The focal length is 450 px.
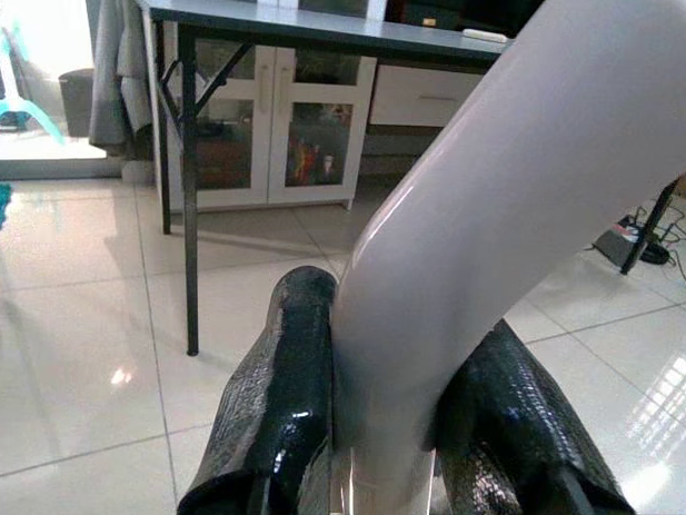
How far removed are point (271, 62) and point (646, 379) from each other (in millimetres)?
1249

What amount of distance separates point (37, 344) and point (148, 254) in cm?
37.5

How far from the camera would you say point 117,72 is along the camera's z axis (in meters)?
1.34

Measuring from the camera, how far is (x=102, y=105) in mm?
1353

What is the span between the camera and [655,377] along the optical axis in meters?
1.06

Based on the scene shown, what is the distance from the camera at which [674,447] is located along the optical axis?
2.951ft

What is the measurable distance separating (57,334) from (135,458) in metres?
0.36

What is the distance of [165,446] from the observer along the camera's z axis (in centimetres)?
78.2

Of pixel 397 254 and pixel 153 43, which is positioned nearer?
pixel 397 254

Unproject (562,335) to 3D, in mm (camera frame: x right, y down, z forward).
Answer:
(558, 199, 1155)

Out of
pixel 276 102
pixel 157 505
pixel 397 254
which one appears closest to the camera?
pixel 397 254

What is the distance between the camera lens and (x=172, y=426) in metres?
0.81

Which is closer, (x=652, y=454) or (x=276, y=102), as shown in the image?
(x=652, y=454)

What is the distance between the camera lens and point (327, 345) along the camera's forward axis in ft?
0.22

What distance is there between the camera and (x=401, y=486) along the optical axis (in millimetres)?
81

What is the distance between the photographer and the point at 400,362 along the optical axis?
0.06m

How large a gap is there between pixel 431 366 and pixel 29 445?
0.93m

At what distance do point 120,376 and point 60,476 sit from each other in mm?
197

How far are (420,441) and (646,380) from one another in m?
1.22

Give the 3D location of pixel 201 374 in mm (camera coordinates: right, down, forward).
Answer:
(-285, 235, 907)

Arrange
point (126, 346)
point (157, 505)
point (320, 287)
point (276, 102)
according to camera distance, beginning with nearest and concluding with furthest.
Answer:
point (320, 287), point (157, 505), point (126, 346), point (276, 102)

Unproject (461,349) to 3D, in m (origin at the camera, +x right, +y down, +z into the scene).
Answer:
(0.016, 0.013, 0.062)
